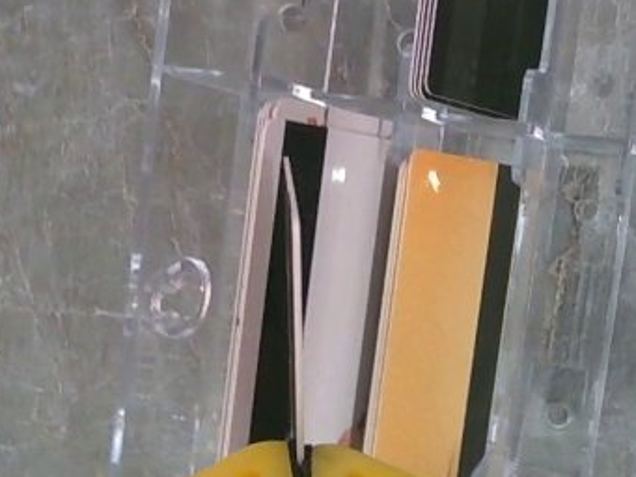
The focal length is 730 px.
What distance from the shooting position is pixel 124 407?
0.876 feet

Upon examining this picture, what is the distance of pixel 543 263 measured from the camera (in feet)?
0.722

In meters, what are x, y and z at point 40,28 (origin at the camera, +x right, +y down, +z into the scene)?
(-0.105, -0.079, 0.271)

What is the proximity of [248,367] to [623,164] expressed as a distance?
0.141 m

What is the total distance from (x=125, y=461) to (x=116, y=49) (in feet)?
0.492

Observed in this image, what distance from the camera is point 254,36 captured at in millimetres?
245

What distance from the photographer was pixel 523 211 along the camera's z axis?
221mm

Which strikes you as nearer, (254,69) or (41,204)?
(254,69)

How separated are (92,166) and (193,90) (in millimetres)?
49

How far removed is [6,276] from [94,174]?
5.6 centimetres

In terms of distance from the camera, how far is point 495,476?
0.747 ft

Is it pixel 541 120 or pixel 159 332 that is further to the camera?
pixel 159 332

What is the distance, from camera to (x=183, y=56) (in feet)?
0.830

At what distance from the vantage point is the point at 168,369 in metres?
0.261

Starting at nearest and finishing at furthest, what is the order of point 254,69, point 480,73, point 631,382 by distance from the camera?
point 480,73, point 631,382, point 254,69

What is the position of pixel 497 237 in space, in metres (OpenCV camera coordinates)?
(0.044, 0.000, 0.179)

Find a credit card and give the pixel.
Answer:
(293, 308)

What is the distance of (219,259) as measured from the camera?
0.828 feet
